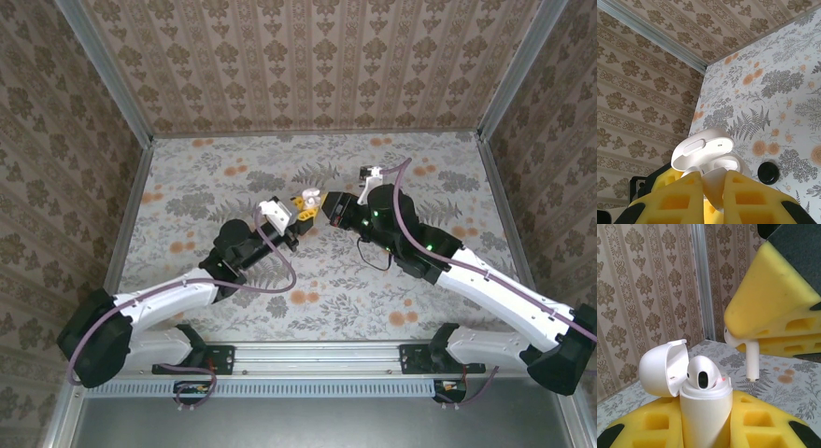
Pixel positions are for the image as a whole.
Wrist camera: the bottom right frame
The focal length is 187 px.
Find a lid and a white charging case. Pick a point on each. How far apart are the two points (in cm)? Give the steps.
Lid: pixel (662, 368), depth: about 6.6 cm
White charging case: pixel (703, 415), depth: about 6.4 cm
Gap across the image: about 2.1 cm
Depth gap = 6.6 - 6.4 = 0.2 cm
Total distance = sqrt(gap across the image^2 + depth gap^2) = sqrt(2.1^2 + 0.2^2) = 2.1 cm
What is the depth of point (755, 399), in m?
0.08
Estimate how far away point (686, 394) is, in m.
0.07
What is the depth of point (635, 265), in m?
0.60
